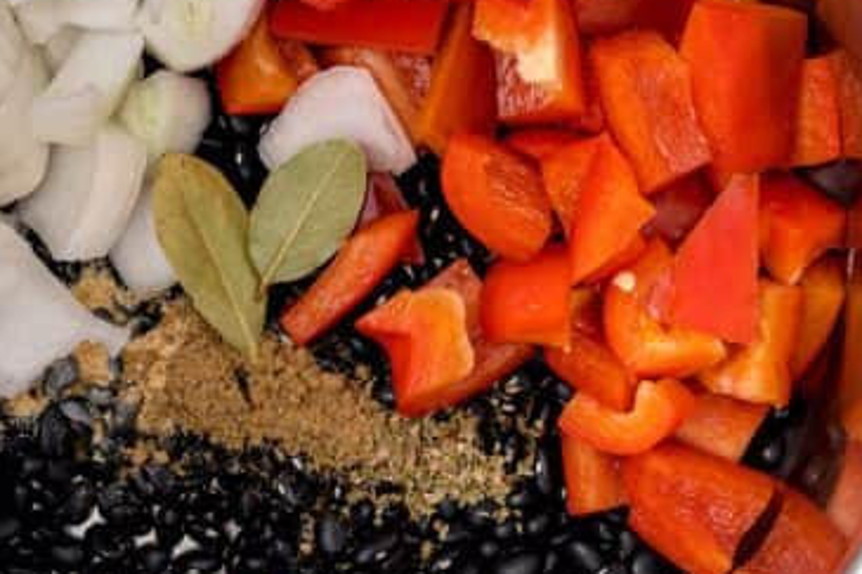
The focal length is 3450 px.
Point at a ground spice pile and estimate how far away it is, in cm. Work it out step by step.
Pixel: (298, 414)
Edges: (126, 355), (506, 485)
Size in pixels = sqrt((506 - 126)**2 + (485 - 355)**2) = 402 px
Real size ~ 7.3 cm
Distance = focal length * real size / size in pixels = 3450 * 7.3 / 402 = 62.6 cm
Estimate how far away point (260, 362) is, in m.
0.627
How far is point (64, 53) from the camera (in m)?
0.624
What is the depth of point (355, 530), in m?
0.623
